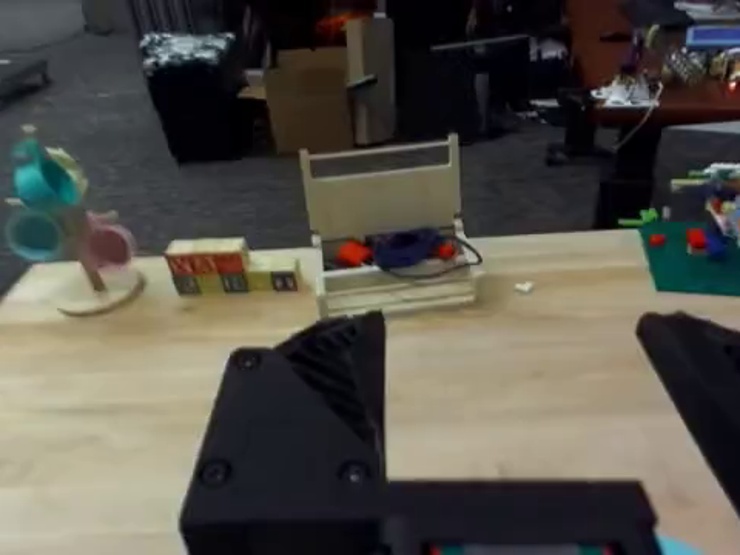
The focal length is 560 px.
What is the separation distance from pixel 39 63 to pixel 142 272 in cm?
536.5

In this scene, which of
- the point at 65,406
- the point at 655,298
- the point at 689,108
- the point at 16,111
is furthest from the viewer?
the point at 16,111

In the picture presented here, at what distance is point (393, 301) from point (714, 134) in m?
3.259

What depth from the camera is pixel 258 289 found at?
696 mm

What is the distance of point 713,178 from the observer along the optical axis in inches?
25.10

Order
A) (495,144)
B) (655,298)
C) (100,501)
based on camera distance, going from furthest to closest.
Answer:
(495,144) → (655,298) → (100,501)

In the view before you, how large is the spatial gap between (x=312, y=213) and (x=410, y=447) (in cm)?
31.6

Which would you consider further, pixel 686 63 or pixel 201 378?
pixel 686 63

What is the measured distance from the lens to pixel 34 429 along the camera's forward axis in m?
0.542

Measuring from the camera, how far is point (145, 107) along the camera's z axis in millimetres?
4425

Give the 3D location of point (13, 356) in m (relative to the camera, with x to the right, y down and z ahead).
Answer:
(-0.396, 0.088, 0.634)

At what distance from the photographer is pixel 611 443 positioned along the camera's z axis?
47.0cm

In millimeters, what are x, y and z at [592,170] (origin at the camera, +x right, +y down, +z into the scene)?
(1164, -559, 2905)

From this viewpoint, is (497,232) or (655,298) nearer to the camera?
(655,298)

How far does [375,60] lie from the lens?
10.373ft

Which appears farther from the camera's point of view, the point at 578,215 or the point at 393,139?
the point at 393,139

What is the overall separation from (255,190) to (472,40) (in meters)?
1.487

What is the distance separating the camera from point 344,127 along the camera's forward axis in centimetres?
327.1

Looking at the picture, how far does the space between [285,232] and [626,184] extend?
1.546 m

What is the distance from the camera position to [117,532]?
1.465ft

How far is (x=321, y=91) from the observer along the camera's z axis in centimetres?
315.3

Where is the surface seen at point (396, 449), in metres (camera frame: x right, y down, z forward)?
(0.024, 0.150, 0.486)

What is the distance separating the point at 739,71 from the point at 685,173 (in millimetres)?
1426
